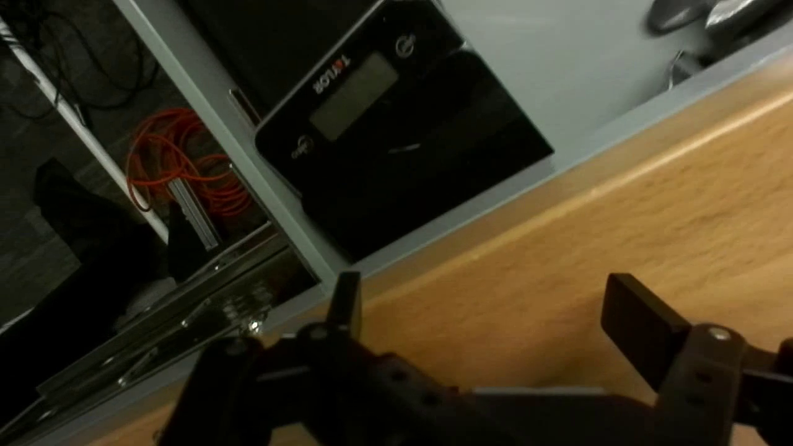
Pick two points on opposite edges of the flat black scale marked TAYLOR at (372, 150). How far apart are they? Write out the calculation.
True size ≈ 15.1 cm
Edges: (302, 206), (484, 63)
Size in pixels = √((484 - 302)² + (206 - 63)²) = 231 px
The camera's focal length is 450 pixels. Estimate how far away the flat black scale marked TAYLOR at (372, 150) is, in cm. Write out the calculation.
Depth = focal length · true size / size in pixels = 450 · 15.1 / 231 = 29.4 cm
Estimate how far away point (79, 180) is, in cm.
131.7
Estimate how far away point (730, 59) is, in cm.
19.8
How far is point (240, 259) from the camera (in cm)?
52.0
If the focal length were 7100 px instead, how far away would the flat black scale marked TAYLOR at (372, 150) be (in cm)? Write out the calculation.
Depth = focal length · true size / size in pixels = 7100 · 15.1 / 231 = 464.1 cm
